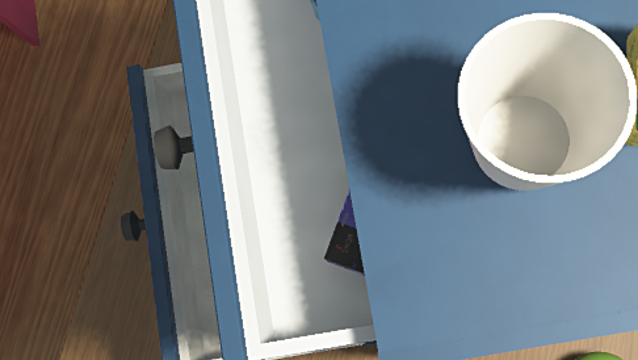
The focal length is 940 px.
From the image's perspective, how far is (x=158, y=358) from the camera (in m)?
0.951

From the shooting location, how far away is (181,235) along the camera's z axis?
839 millimetres

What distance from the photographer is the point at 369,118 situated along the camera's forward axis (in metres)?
0.519

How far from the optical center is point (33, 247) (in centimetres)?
192.7

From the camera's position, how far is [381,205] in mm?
510

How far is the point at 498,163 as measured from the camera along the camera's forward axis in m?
0.411

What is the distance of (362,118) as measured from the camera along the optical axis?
51.9 cm

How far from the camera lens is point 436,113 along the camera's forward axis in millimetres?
515

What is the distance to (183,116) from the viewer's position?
0.886 metres
